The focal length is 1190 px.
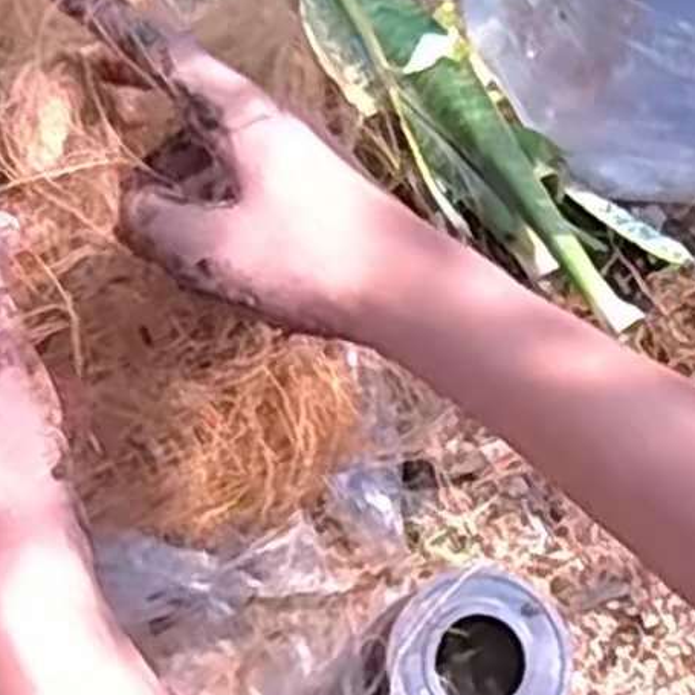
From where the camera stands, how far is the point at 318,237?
0.375 meters

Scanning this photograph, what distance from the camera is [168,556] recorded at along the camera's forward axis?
545 millimetres

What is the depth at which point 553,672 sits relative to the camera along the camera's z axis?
546mm

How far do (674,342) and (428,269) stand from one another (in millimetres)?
248

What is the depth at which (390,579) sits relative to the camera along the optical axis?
0.586 meters

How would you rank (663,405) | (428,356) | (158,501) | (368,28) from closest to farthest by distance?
(663,405)
(428,356)
(158,501)
(368,28)

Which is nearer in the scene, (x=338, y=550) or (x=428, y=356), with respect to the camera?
(x=428, y=356)

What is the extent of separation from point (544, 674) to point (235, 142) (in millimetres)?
293

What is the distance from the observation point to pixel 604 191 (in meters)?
0.601

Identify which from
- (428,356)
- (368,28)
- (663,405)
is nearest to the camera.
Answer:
(663,405)

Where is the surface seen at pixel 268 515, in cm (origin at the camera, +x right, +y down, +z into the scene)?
(-3.4, 7.3, 53.3)

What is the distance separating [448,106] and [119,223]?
0.830ft

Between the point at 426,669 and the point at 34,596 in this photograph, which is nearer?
the point at 34,596

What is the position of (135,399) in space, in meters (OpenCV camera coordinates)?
(-0.094, 0.023, 0.544)

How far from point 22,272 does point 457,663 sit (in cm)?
30.6

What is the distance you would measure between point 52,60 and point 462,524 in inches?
12.23

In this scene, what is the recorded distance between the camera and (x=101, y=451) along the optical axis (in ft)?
1.768

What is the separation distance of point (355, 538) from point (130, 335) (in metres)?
0.148

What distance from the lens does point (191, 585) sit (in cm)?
55.2

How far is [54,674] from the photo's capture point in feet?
1.116

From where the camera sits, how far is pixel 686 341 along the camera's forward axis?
1.888 feet

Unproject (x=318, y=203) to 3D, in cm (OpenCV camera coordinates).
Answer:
(-0.9, -4.6, 38.0)

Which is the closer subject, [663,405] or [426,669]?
[663,405]
